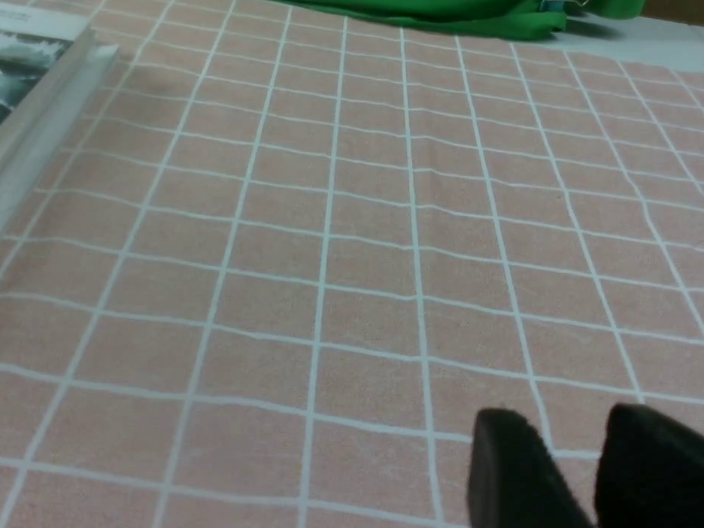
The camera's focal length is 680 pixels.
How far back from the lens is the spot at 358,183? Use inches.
The spot at 358,183 has a depth from the camera of 18in.
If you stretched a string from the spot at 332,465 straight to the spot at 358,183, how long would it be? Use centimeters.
The direct distance between the spot at 332,465 and the spot at 358,183 works out to 23cm.
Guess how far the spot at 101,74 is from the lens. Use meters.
Measured from the camera, the spot at 101,74 is 0.52m away.
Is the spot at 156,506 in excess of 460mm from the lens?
no
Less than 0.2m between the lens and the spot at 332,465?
no
